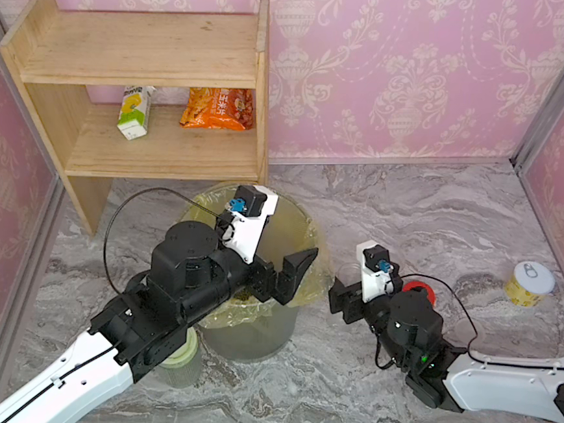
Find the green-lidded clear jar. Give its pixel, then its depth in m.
(183, 368), 0.763 m
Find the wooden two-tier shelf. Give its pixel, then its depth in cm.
(81, 139), 97.9 cm
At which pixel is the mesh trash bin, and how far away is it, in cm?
(248, 326), 67.6 cm
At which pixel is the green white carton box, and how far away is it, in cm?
(133, 121), 94.1 cm
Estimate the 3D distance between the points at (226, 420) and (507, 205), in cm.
80.4
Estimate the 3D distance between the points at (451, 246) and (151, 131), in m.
0.695
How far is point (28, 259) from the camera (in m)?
1.105
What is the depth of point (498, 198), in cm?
115.3
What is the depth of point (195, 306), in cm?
55.9
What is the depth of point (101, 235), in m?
1.091
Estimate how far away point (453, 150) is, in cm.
125.3
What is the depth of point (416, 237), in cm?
108.5
